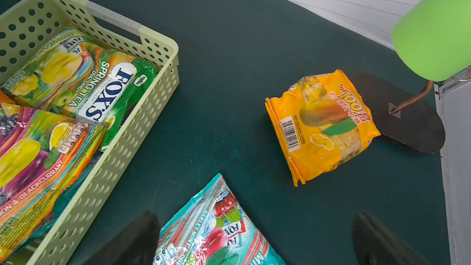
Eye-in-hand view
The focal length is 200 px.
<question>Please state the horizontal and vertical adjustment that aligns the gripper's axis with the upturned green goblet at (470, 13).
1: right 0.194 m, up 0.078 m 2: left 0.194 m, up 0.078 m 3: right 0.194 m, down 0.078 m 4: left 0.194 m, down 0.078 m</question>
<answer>1: right 0.194 m, up 0.078 m</answer>
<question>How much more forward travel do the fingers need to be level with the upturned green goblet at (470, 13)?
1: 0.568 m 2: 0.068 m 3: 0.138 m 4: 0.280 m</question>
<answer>3: 0.138 m</answer>
